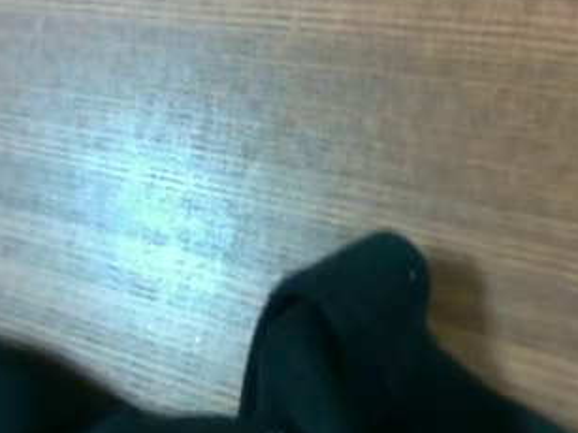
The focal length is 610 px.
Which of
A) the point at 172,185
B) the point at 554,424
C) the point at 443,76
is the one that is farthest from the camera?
the point at 172,185

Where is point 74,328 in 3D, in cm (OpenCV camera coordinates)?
(-5.0, 2.7, 14.8)

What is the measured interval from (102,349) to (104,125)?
55 mm

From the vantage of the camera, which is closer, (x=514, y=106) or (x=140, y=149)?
(x=514, y=106)

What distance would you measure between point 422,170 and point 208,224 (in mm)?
49

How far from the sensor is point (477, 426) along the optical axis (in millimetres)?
106

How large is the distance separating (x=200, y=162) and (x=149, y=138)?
1.6cm

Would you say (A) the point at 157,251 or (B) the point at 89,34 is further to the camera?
(B) the point at 89,34

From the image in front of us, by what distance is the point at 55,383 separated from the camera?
0.145m

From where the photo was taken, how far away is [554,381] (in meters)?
0.105

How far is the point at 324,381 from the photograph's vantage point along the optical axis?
10.8 cm

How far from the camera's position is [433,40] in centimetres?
12.6

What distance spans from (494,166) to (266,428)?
0.068 m

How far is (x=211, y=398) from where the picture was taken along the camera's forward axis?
131mm

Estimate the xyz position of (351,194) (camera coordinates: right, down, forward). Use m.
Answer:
(0.013, -0.004, 0.127)

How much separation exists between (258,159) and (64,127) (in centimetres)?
5.6

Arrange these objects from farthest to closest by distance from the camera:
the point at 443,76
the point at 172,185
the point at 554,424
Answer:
the point at 172,185 > the point at 443,76 > the point at 554,424

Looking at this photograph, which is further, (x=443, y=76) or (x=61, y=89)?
(x=61, y=89)

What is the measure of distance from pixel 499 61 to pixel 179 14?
0.078m

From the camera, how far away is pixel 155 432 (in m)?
0.132

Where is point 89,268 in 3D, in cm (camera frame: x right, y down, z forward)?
(-4.7, 1.2, 15.0)

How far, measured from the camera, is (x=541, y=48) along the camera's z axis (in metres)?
0.117

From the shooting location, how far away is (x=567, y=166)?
0.111m
